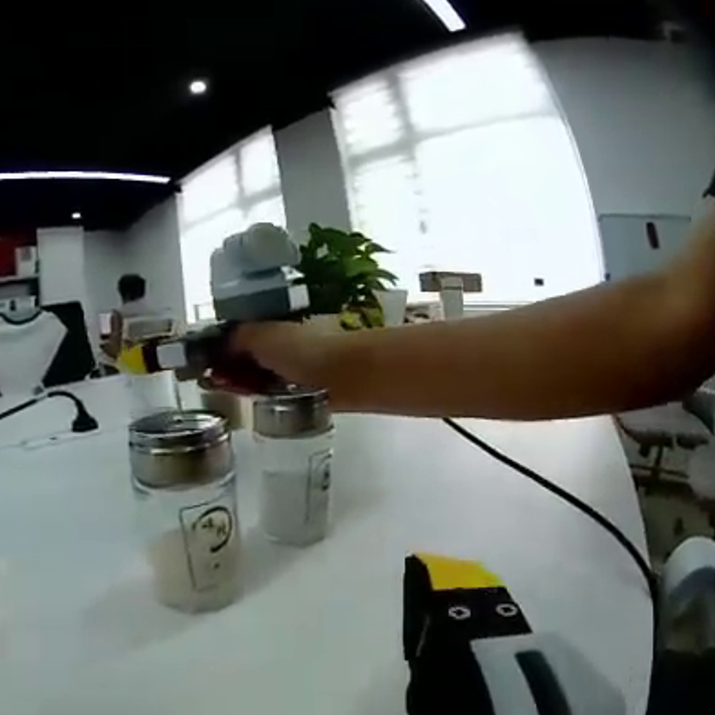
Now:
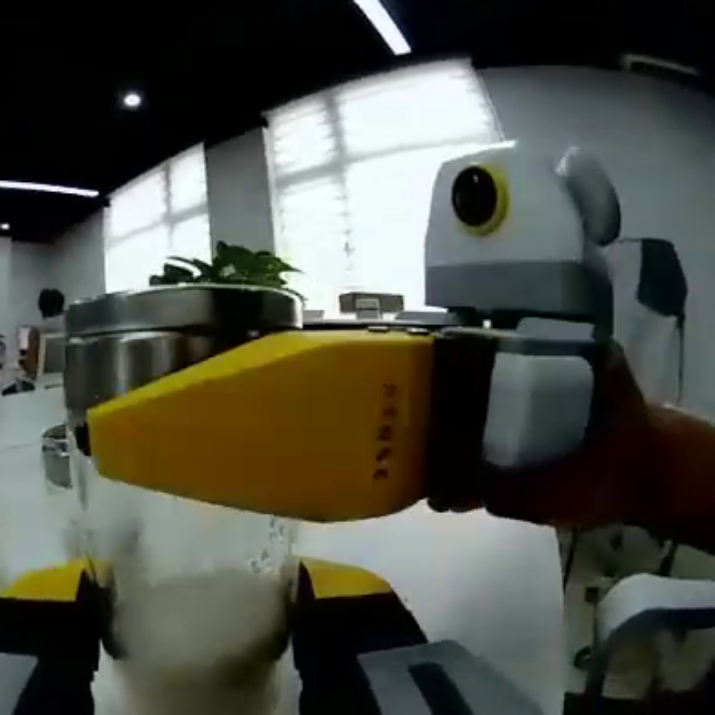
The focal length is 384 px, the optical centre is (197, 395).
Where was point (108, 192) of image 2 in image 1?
[179, 178]
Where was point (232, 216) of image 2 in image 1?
[306, 197]
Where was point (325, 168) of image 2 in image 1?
[395, 147]
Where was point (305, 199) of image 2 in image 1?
[378, 178]
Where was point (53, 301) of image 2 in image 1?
[134, 286]
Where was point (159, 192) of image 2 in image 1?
[231, 176]
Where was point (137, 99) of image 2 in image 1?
[203, 86]
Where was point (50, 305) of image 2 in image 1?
[130, 290]
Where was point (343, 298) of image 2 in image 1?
[423, 277]
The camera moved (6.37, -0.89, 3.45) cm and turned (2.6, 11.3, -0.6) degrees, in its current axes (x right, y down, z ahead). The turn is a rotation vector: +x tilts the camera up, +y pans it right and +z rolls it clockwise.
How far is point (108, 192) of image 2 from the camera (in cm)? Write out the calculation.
Same point in image 1: (179, 178)
Lens distortion: too large to triangulate
Depth ≈ 396.0 cm
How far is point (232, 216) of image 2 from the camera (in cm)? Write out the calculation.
Same point in image 1: (306, 197)
Lens distortion: too large to triangulate
Depth ≈ 280.7 cm
